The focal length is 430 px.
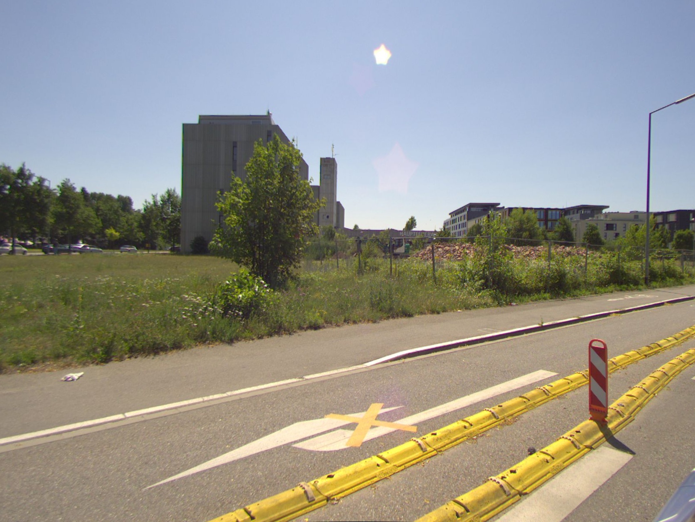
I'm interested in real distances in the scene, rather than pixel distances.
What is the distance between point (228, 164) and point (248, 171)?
68.4 metres

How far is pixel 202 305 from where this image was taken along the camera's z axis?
781 centimetres

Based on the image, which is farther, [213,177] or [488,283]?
[213,177]

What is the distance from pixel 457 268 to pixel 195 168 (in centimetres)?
7392

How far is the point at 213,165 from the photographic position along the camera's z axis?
264ft

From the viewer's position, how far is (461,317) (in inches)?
382

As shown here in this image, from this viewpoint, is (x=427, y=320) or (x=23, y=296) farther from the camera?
(x=23, y=296)

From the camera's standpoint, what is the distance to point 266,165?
49.3 ft

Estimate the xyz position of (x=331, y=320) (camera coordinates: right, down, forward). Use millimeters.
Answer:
(-322, 1146, 8653)

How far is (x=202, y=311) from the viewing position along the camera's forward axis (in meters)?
7.80

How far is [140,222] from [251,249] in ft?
242

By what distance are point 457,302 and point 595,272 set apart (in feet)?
33.4

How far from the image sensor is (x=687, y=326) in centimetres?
940

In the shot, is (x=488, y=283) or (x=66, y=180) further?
(x=66, y=180)

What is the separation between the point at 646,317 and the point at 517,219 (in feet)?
199

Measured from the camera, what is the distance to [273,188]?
16143 millimetres

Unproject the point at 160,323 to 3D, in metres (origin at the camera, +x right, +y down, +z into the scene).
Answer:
(-2.86, 0.92, 6.68)

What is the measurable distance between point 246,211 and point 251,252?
1.38 meters

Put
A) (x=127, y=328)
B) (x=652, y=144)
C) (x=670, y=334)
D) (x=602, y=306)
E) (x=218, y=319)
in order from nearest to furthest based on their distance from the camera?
1. (x=127, y=328)
2. (x=218, y=319)
3. (x=670, y=334)
4. (x=602, y=306)
5. (x=652, y=144)

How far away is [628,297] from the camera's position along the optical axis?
15.2 m

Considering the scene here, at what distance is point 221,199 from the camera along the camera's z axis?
1606 cm

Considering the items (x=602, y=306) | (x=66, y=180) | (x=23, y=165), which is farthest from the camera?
(x=66, y=180)

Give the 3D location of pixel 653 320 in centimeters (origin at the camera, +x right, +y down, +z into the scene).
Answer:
(756, 141, 1045)
